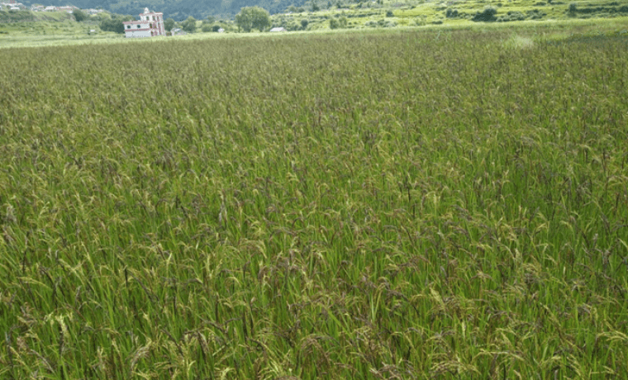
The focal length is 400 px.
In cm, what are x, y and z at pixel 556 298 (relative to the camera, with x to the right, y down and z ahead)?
(155, 70, 253)

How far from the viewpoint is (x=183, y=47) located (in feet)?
95.9

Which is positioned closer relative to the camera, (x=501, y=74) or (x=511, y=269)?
(x=511, y=269)

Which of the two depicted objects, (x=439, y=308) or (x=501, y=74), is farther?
(x=501, y=74)

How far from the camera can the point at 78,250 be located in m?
3.42

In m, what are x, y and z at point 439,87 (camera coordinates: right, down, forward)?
(3.05, -2.49, 9.66)

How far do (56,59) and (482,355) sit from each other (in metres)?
26.2

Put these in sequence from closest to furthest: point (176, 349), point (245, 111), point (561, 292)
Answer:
point (176, 349) → point (561, 292) → point (245, 111)

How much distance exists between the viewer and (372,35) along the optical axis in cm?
3262

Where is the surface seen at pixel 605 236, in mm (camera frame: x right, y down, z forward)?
(2395, 384, 3254)

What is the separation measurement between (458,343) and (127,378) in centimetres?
163

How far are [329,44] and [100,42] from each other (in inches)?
1120

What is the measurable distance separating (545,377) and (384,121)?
17.3ft

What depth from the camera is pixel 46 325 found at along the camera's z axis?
2537mm

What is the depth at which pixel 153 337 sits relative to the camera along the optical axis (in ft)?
7.68

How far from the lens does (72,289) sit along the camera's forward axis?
2887 mm

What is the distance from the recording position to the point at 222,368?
2135 millimetres

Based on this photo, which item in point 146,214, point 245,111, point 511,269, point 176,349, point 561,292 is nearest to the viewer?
point 176,349

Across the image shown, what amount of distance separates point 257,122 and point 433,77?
595 cm

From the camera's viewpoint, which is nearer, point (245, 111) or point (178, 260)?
point (178, 260)

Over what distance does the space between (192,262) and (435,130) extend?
444 cm

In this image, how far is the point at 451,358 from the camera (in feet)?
6.48

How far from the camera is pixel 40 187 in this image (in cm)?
438
